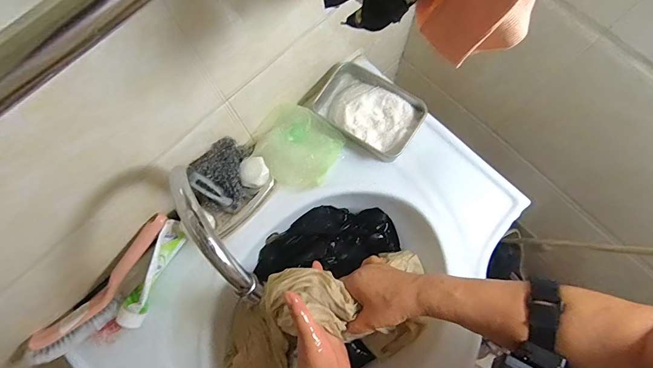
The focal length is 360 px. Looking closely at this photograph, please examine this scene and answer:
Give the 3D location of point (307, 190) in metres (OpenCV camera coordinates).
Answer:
(-0.028, 0.009, 0.533)

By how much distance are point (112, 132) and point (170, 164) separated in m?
0.102

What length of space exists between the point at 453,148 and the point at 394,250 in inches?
6.91

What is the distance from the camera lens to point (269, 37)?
38.6cm

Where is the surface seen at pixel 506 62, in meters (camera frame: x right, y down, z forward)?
(0.292, -0.197, 0.581)

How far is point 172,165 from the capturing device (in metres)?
0.420

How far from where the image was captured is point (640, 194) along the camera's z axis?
0.562m

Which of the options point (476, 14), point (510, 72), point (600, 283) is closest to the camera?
point (476, 14)

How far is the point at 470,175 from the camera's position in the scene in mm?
524

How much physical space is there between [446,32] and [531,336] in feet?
0.922

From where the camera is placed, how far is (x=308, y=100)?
0.568m

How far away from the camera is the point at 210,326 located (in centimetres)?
49.6

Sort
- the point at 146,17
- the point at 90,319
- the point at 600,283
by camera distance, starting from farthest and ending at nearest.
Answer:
the point at 600,283 > the point at 90,319 > the point at 146,17

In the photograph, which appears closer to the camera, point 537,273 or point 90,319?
point 90,319

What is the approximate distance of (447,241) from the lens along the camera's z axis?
501 millimetres

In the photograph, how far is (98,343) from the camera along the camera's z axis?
490 mm

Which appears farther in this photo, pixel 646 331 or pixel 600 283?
pixel 600 283

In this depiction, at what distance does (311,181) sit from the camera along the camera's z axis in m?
0.530

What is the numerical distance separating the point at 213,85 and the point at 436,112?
54.8 centimetres

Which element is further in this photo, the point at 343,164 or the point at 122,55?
the point at 343,164

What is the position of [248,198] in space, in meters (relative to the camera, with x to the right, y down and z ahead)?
(-0.110, 0.021, 0.505)

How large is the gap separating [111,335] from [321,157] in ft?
1.256

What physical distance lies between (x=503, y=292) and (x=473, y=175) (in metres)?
0.215
